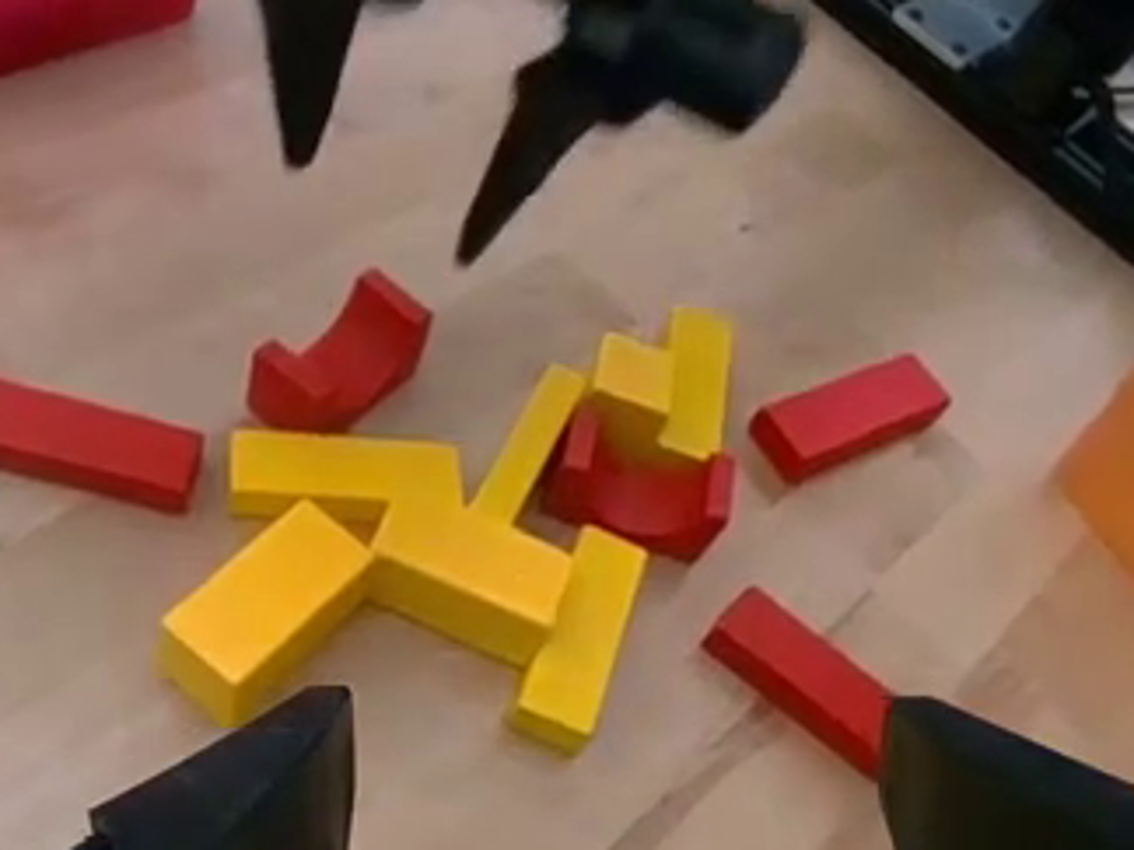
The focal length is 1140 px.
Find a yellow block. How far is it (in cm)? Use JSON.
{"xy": [246, 627], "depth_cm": 31.9}
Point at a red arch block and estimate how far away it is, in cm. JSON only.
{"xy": [316, 386], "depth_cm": 38.0}
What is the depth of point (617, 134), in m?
0.525
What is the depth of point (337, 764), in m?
0.098
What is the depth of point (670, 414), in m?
0.420
